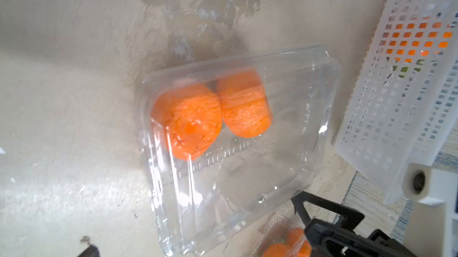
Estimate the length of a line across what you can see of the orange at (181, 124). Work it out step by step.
Actual span ≈ 5.9 cm
Edge pixels: (154, 131), (221, 115)
Apparent span = √((221 − 154)² + (131 − 115)²) = 69 px
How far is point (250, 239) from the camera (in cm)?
35.1
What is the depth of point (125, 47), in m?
0.154
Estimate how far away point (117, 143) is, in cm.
17.4
